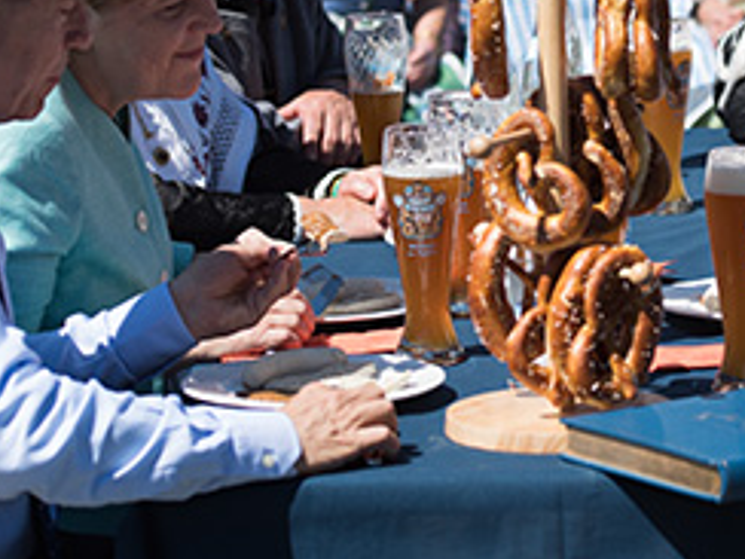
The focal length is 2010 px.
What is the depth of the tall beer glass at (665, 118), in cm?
369.9
